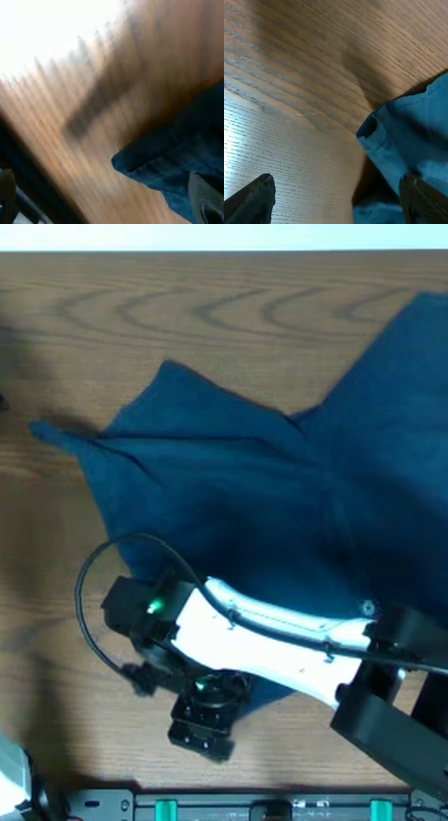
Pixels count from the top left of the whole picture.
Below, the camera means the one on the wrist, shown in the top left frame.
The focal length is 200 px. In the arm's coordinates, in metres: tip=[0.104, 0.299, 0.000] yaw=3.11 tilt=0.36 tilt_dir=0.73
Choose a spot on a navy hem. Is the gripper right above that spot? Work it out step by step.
Navy hem: at (148, 163)
Where the gripper would land: (110, 157)
Offset right in the image ≈ 0.020 m
Offset up in the image ≈ 0.008 m (measured parallel to the ground, though from here the point appears below the landing spot)
Image right, in the arm's axes = (cos(yaw), sin(yaw)) = (cos(3.11), sin(3.11)) = (-1.000, 0.032)
Image up, in the arm's axes = (-sin(yaw), cos(yaw)) = (-0.032, -1.000)
Move = offset right × image right + offset up × image up = 0.020 × (-1.000, 0.032) + 0.008 × (-0.032, -1.000) = (-0.020, -0.007) m
Target = tip + move = (0.104, 0.299) + (-0.020, -0.007) = (0.084, 0.292) m
Length of the move = √((-0.020)² + (-0.007)²) = 0.021 m
Lined up (within 0.02 m)? 0.021 ≥ 0.02, so no
